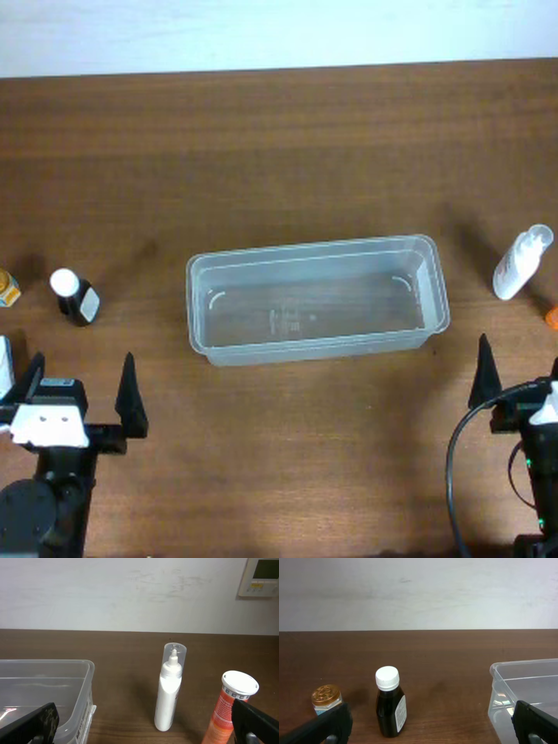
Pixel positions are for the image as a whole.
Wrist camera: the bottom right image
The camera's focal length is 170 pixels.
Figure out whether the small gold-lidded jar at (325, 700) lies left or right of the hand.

left

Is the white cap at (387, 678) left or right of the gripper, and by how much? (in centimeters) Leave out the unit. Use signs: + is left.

5.7

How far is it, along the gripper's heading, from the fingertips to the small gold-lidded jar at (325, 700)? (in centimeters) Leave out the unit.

12.4

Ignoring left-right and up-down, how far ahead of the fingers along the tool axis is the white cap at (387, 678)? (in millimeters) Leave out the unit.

104

